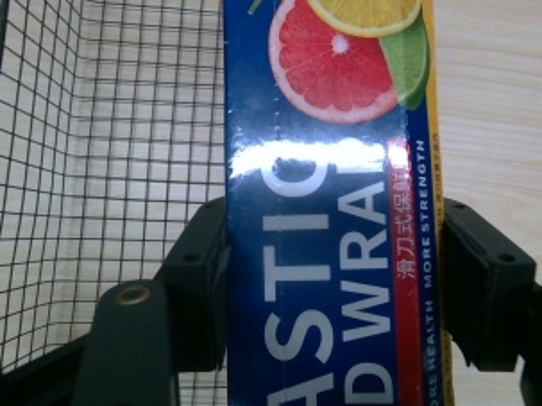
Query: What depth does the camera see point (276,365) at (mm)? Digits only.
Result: 74
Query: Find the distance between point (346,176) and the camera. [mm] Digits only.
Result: 76
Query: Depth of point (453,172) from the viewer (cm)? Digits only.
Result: 26.4
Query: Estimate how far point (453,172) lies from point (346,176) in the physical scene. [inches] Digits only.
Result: 8.7
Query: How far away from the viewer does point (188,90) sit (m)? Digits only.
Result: 0.263
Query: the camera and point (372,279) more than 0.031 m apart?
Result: Yep.
